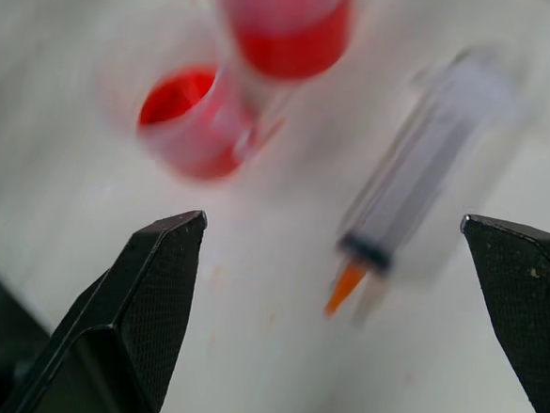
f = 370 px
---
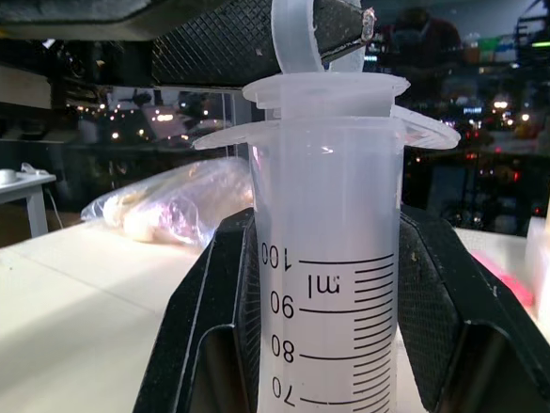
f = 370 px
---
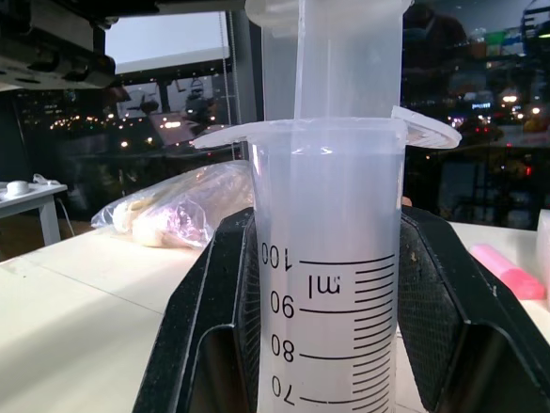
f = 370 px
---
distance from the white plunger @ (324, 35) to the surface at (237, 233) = 4.6 centimetres.
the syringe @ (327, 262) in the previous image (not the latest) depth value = 7.5 centimetres.
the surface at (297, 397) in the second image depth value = 8.3 centimetres.
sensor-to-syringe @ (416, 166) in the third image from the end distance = 24.3 centimetres.
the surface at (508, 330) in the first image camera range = 8.2 centimetres.
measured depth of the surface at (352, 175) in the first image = 25.0 centimetres.
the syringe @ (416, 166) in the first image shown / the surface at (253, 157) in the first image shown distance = 11.0 centimetres.
